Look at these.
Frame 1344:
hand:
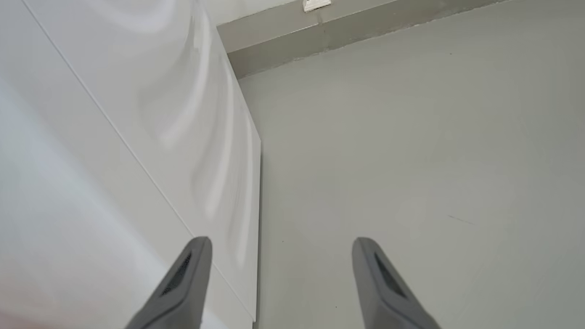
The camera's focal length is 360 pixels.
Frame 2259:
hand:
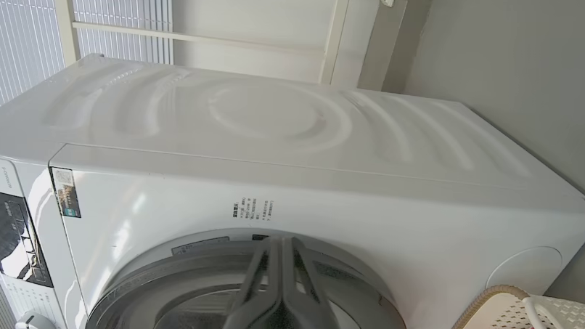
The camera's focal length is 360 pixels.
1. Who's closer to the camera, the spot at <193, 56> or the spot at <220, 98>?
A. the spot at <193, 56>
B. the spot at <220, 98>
B
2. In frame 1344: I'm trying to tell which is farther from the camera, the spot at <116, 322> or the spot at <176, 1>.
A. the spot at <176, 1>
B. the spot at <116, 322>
A
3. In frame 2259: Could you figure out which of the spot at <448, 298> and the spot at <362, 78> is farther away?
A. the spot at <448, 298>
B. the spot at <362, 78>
B
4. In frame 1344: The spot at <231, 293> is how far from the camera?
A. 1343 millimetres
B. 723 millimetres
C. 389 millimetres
C
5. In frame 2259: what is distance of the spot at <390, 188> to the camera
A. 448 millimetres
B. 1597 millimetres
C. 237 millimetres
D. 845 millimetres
A
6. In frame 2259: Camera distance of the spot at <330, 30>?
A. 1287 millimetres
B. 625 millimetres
A
